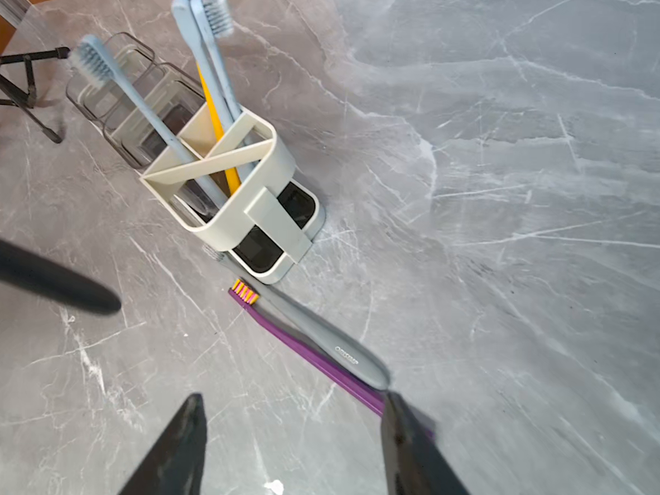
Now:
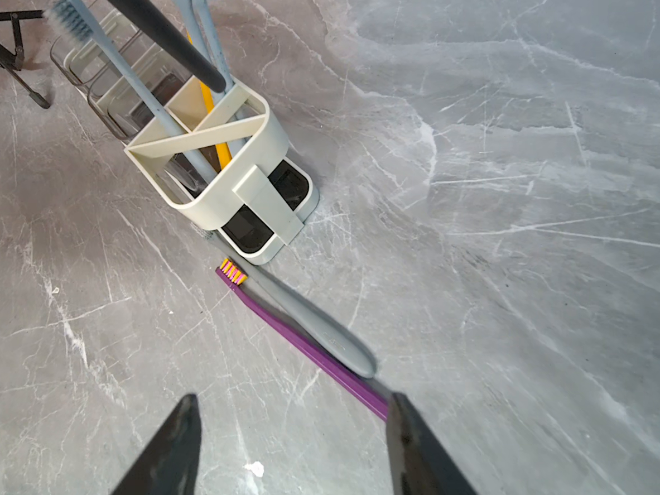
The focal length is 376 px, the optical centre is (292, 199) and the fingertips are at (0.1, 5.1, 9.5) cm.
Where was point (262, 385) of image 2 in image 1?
[279, 403]
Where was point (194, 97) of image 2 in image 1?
[205, 126]
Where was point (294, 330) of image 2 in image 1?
[307, 346]
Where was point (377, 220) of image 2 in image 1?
[383, 235]
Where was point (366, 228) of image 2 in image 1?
[372, 243]
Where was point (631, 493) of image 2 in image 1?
[649, 492]
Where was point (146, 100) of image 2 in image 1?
[160, 131]
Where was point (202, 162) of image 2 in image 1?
[212, 187]
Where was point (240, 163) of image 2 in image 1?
[250, 186]
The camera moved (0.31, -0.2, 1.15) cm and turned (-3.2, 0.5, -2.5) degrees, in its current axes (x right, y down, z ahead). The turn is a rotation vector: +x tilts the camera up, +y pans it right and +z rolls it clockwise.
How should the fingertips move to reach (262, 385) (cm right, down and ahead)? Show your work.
Same point in image 1: (279, 403)
Lens distortion: small
With the camera's turn undone = (279, 403) rotated by (3.2, -0.5, 2.5) degrees = (268, 376)
Disparity in y = 376 − 385 = -9 px, too small to triangulate
Depth ≈ 27.1 cm
Right of the camera ≈ -2.2 cm
Down from the camera ≈ 12.5 cm
Offset = (right, down, depth) − fingertips = (-2.2, 12.5, 27.1) − (0.1, 5.1, 9.5) = (-2.3, 7.4, 17.6) cm
Would the fingertips close on that exact spot? no
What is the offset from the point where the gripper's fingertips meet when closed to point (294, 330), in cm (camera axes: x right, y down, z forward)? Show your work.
Same point in image 1: (307, 346)
Lens distortion: small
With the camera's turn undone = (307, 346) rotated by (3.2, -0.5, 2.5) degrees = (298, 323)
Disparity in y = 323 − 330 = -7 px, too small to triangulate
Depth ≈ 27.3 cm
Right of the camera ≈ 0.1 cm
Down from the camera ≈ 8.8 cm
Offset = (right, down, depth) − fingertips = (0.1, 8.8, 27.3) − (0.1, 5.1, 9.5) = (0.0, 3.7, 17.8) cm
Would the fingertips close on that exact spot? no
